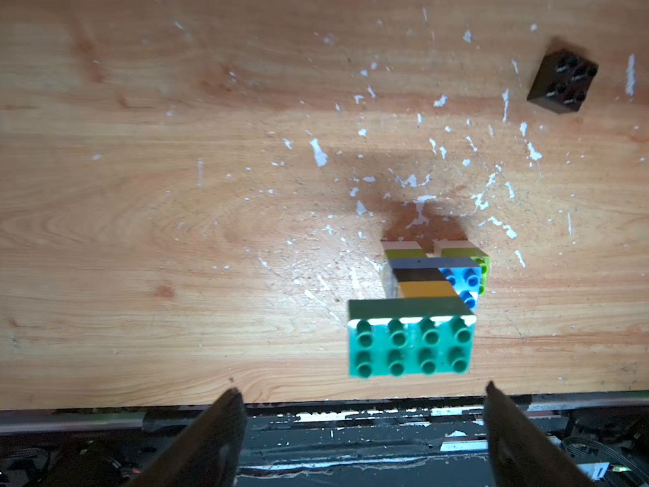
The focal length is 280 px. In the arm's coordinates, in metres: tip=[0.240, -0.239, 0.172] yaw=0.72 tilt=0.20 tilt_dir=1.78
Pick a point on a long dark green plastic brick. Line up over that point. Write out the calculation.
Long dark green plastic brick: pixel (422, 345)
Going straight down, the gripper lands at: (350, 325)
Gap right in the picture ≈ 0.035 m
Gap up in the picture ≈ -0.011 m
Picture right, in the arm's axes = (cos(yaw), sin(yaw)) = (cos(0.72), sin(0.72)) = (0.752, 0.659)
Picture up, in the arm's axes = (-sin(yaw), cos(yaw)) = (-0.659, 0.752)
Move = gap right × picture right + gap up × picture up = 0.035 × (0.752, 0.659) + (-0.011) × (-0.659, 0.752) = (0.034, 0.015) m
New position = tip + move = (0.240, -0.239) + (0.034, 0.015) = (0.274, -0.224) m
Length of the move = √(0.034² + 0.015²) = 0.037 m
Lined up before moving (within 0.02 m)? 0.037 ≥ 0.02, so no
